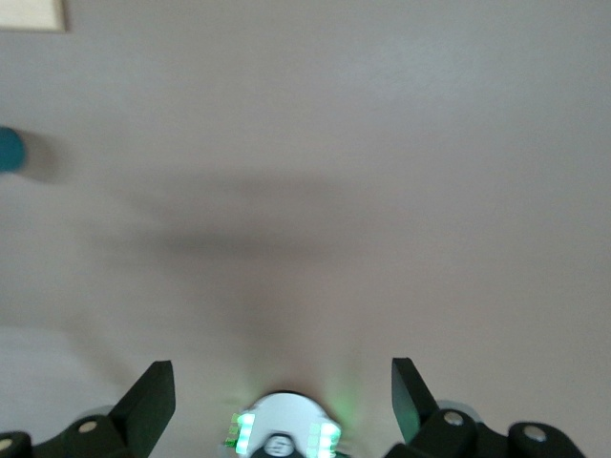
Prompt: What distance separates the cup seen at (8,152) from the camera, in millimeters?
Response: Close to 579 millimeters.

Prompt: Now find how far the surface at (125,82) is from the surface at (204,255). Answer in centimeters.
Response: Roughly 29.7 centimeters.

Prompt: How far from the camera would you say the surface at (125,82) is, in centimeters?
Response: The surface at (125,82) sits about 56.2 centimeters away.

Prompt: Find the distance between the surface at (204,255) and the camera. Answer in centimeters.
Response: I'd say 63.2 centimeters.

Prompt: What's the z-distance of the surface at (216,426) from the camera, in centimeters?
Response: 74.3 centimeters from the camera.

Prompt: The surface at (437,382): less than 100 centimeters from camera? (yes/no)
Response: Yes.

